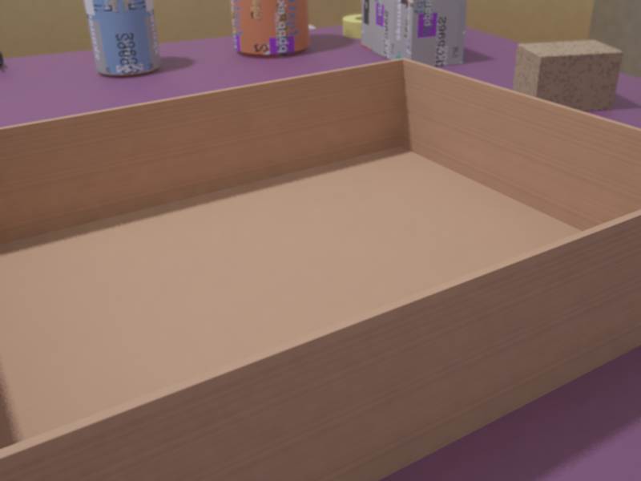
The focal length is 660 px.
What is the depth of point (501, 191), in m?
0.399
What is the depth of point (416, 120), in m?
0.452
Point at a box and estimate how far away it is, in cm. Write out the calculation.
Position in the image: (569, 73)
Edges: (516, 62), (617, 81)
Size in pixels = sqrt((617 - 516)^2 + (81 - 62)^2) = 103 px
True size ≈ 8.1 cm
Depth = focal length * true size / size in pixels = 660 * 8.1 / 103 = 51.9 cm
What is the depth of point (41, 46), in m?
3.755
